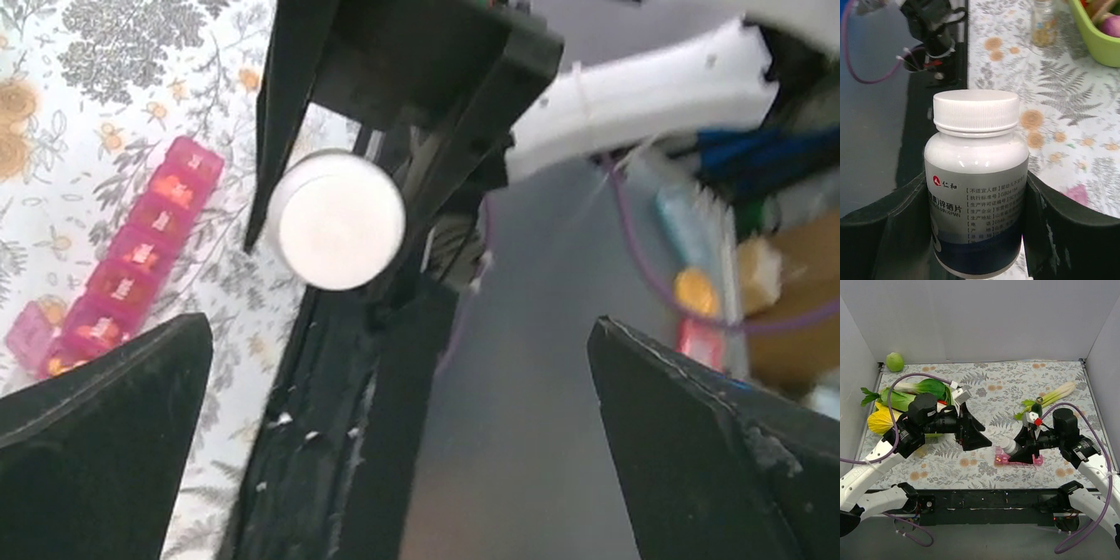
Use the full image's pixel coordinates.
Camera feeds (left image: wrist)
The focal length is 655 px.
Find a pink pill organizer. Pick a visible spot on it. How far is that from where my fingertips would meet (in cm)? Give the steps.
Where the fingertips would meet: at (400, 331), depth ≈ 14.9 cm
Pink pill organizer: at (139, 265), depth ≈ 42.5 cm
Ahead = object depth − fingertip depth = 42.5 − 14.9 = 27.6 cm
Right of the fingertips ≈ -17.3 cm
Down from the fingertips ≈ -0.9 cm
Distance = √(ahead² + right² + down²) = √(27.6² + (-17.3)² + (-0.9)²) = 32.6 cm
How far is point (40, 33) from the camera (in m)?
0.473
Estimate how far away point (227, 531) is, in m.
0.415
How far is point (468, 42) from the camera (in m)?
0.236
